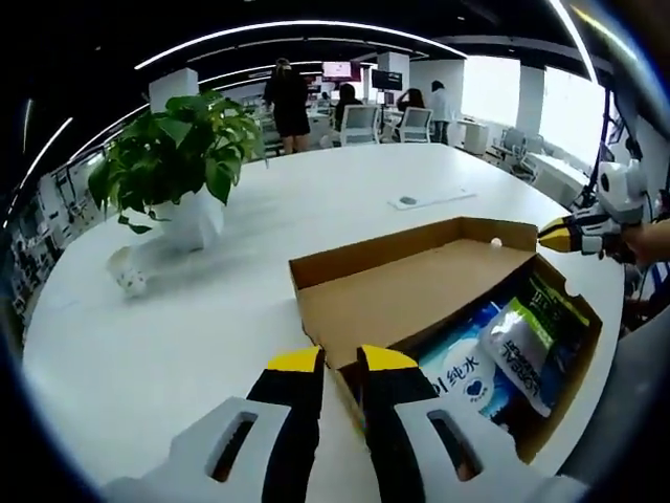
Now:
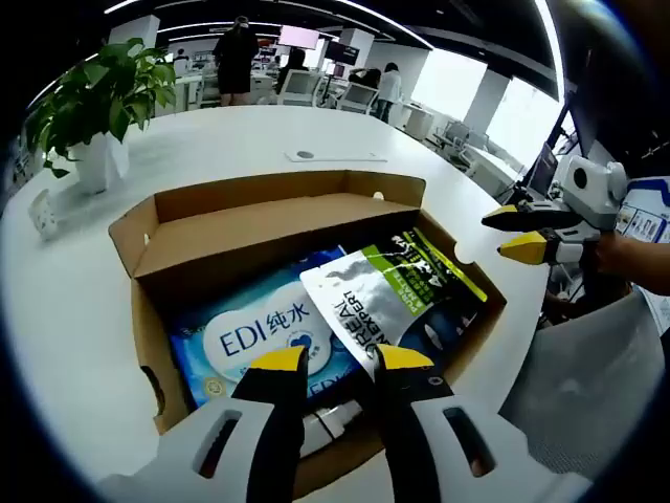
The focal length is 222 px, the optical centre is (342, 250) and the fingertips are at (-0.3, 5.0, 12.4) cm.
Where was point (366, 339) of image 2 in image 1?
[524, 375]
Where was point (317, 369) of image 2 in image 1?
[485, 405]
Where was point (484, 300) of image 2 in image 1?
[587, 325]
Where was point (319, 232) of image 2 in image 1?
[482, 295]
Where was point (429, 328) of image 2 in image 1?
[557, 357]
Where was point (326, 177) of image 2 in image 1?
[446, 228]
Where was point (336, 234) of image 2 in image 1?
[490, 293]
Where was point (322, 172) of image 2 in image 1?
[441, 223]
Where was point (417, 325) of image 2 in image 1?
[549, 356]
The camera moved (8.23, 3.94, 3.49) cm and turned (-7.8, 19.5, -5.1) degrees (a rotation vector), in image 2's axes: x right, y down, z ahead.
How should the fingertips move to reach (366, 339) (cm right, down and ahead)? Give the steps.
In image 1: (524, 375)
Lens distortion: too large to triangulate
Depth ≈ 14.5 cm
Right of the camera ≈ 1.7 cm
Down from the camera ≈ 6.2 cm
Offset = (right, down, depth) - fingertips = (1.7, 6.2, 14.5) - (-0.3, 5.0, 12.4) = (2.0, 1.2, 2.1) cm
Between the fingers? no
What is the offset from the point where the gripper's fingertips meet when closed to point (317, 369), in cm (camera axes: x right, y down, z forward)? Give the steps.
In image 1: (485, 405)
Lens distortion: too large to triangulate
Depth ≈ 14.8 cm
Right of the camera ≈ -1.8 cm
Down from the camera ≈ 8.9 cm
Offset = (right, down, depth) - fingertips = (-1.8, 8.9, 14.8) - (-0.3, 5.0, 12.4) = (-1.5, 3.9, 2.4) cm
Between the fingers? no
